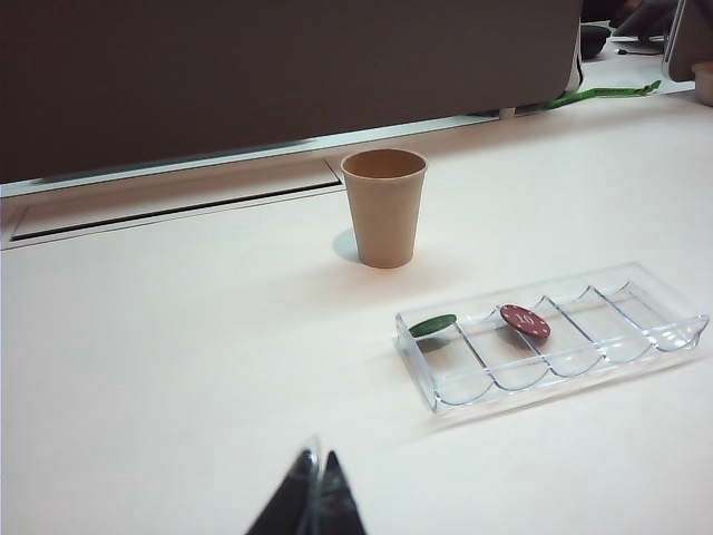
5 cm: is the paper cup near (384, 207) wider than that? Answer: Yes.
What's the as-the-crow-flies distance from the green chip near (433, 326) to the red chip near (524, 321) (centimeters)? Just the number. Answer: 7.0
How far is the tray near (657, 323) from the paper cup near (384, 207) (centimeters)? Just the number. Answer: 22.5
Along whichever side is longest, how long is the paper cup near (384, 207) (centimeters)? Just the number. Answer: 10.9
